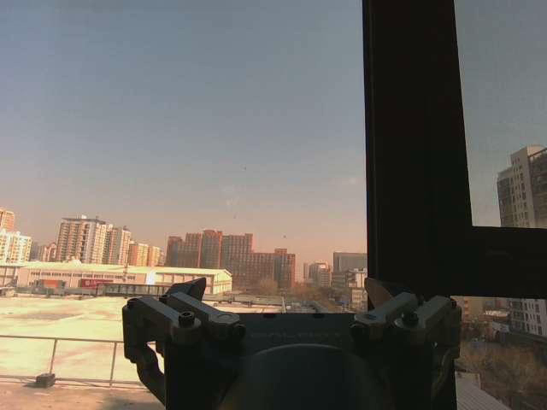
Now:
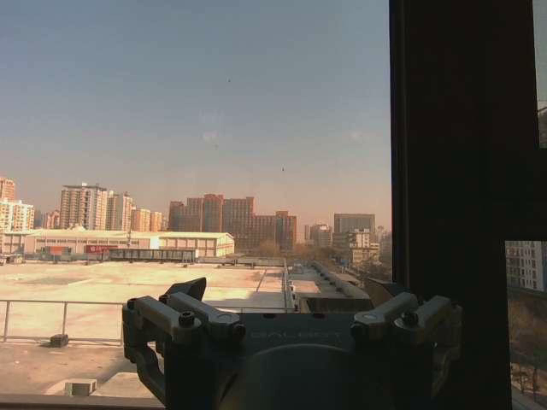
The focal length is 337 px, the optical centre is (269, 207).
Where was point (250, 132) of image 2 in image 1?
[252, 171]
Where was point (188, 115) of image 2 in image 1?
[191, 152]
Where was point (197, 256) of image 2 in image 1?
hidden
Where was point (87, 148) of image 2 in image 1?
[89, 181]
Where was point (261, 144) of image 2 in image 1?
[263, 183]
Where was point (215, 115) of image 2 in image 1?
[218, 153]
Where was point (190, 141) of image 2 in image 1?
[192, 177]
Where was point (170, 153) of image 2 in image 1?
[172, 188]
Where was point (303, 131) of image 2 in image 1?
[304, 171]
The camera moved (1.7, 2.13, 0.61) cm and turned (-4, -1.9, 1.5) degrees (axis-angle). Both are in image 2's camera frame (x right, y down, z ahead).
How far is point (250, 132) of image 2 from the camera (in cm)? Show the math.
Same point in image 1: (252, 171)
Lens distortion: small
Corrected for the turn = (252, 171) rotated by (4, 1.9, -1.5) degrees = (262, 147)
Parallax in y = 147 - 132 = 15 px
Pixels from centre = 147 - 207 = -60 px
Depth = (focal length * move down - pixels from centre * move ahead) / parallax = (337 * 2.13 - (-60) * 0.61) / 15 = (717.81 - (-36.6)) / 15 = 754.41 / 15 = 50.3 cm
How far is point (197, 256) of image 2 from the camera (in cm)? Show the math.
Same point in image 1: hidden, so can't triangulate
Depth ≈ 51.1 cm
